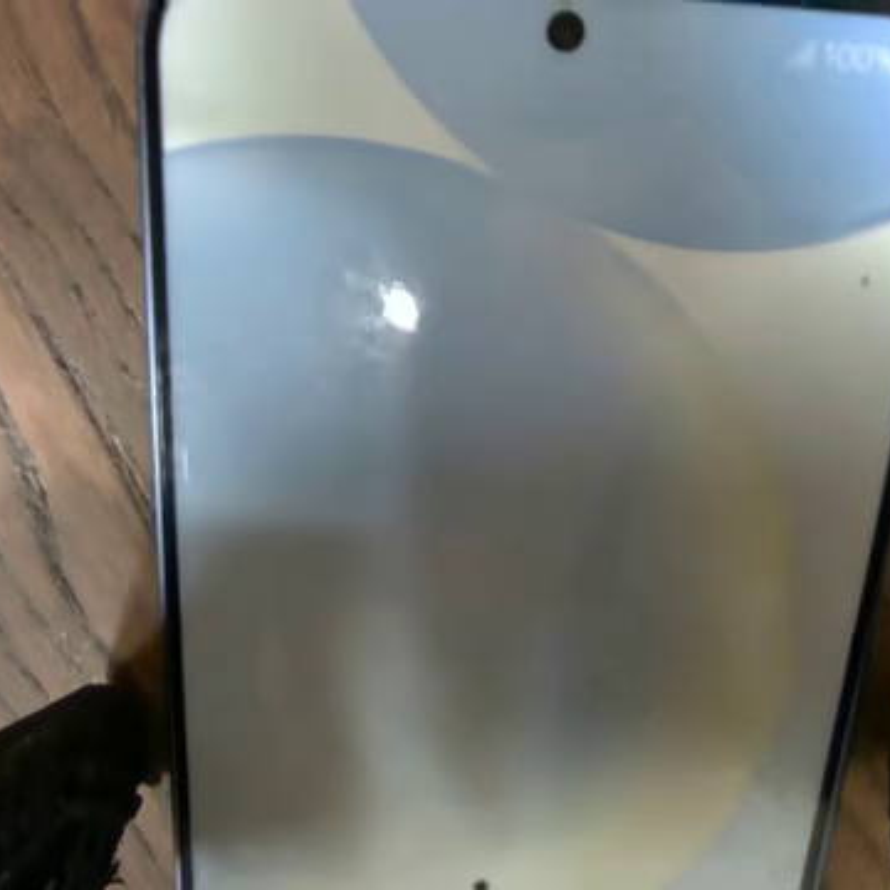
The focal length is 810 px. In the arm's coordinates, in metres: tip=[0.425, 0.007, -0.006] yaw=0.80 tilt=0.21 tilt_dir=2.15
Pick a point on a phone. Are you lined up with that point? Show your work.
Phone: at (550, 226)
Spot straight below the gripper: (518, 730)
Error right in the image ≈ 0.002 m
Error up in the image ≈ 0.058 m
Image right, in the arm's axes = (cos(yaw), sin(yaw)) = (cos(0.80), sin(0.80)) = (0.697, 0.717)
Image up, in the arm's axes = (-sin(yaw), cos(yaw)) = (-0.717, 0.697)
Move = error right × image right + error up × image up = 0.002 × (0.697, 0.717) + 0.058 × (-0.717, 0.697) = (-0.040, 0.042) m
Target = tip + move = (0.425, 0.007) + (-0.040, 0.042) = (0.385, 0.049) m
Distance to move = √((-0.040)² + 0.042²) = 0.058 m
Lined up (within 0.02 m)? 0.058 ≥ 0.02, so no
